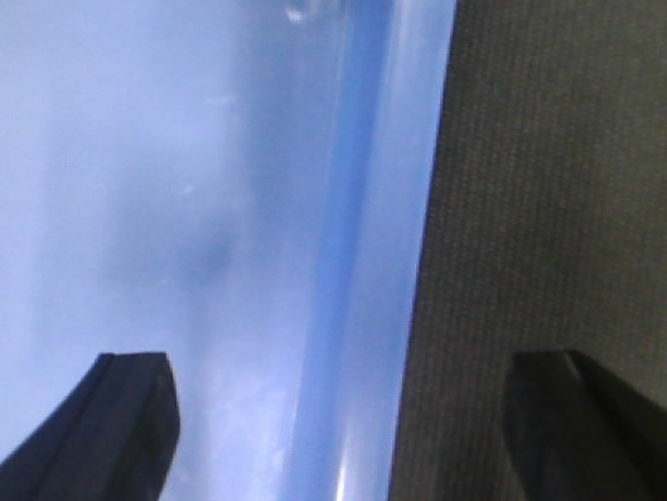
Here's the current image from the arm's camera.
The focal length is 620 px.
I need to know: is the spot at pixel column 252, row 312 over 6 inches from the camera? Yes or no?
yes

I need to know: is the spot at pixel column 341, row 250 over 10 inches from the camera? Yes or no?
no

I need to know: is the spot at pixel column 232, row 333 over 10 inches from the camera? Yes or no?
no

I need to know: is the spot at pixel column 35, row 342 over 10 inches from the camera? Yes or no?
no

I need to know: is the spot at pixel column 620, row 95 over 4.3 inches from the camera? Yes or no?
yes

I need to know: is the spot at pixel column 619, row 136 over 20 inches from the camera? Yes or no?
no

